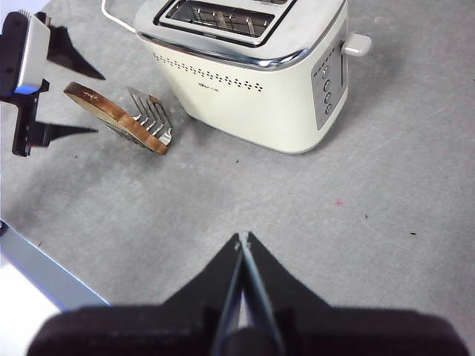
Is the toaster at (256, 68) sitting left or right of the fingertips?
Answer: Right.
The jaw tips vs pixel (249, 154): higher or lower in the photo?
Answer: Lower.
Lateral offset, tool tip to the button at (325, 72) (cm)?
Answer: 9.0 centimetres to the right.
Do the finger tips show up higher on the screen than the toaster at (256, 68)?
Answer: No.
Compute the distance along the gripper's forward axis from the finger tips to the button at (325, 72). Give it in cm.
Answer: 28.2 centimetres.
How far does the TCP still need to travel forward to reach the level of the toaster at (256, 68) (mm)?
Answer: 246 millimetres.
